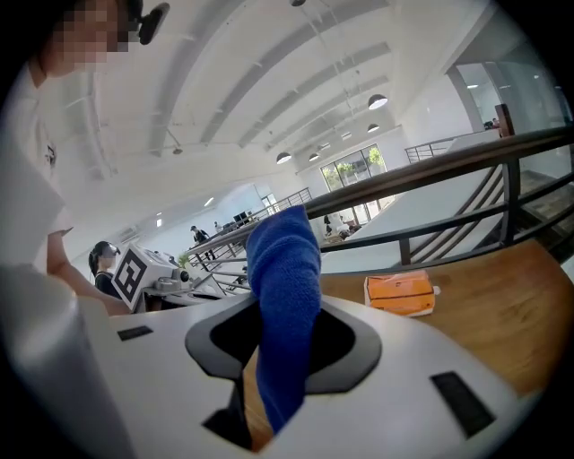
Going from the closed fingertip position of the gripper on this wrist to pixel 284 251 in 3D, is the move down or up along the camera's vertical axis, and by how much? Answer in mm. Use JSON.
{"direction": "up", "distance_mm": 38}

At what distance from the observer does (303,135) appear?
5.479 m

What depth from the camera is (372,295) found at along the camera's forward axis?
0.265 meters

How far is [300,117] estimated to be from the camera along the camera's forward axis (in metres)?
4.150

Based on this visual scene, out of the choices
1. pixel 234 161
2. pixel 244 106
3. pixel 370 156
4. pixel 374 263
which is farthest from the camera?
pixel 370 156

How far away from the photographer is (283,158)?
3950 mm

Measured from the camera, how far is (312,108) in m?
3.712

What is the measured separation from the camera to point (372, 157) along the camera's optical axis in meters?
5.747

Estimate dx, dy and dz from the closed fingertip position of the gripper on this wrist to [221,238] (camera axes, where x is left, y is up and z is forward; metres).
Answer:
(0.539, -0.040, 0.958)

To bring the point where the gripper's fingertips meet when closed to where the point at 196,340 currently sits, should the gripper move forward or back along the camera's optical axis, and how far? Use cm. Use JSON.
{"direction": "back", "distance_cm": 5.7}

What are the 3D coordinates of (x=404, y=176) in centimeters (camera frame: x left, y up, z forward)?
(-36.2, 15.9, 32.6)

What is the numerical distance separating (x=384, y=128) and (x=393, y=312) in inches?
297.22

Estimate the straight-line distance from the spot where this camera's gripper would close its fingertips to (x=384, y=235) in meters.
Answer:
0.519

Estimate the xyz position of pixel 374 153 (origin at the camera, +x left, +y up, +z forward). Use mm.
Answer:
(-4411, 3725, 5624)

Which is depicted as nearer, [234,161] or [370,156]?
[234,161]

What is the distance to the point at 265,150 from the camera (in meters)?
5.555

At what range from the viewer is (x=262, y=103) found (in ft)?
9.546

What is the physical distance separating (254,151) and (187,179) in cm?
300.4

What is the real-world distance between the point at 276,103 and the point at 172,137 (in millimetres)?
2930

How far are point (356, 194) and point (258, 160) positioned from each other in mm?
5797

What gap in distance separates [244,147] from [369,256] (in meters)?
5.236

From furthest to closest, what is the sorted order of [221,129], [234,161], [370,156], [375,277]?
1. [370,156]
2. [234,161]
3. [221,129]
4. [375,277]

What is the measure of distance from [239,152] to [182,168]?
2251 mm

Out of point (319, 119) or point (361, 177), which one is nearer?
point (319, 119)

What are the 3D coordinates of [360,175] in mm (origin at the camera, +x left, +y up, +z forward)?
(-3970, 2807, 6457)

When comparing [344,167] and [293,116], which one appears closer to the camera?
[293,116]

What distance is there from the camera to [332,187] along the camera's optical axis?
24.761 feet
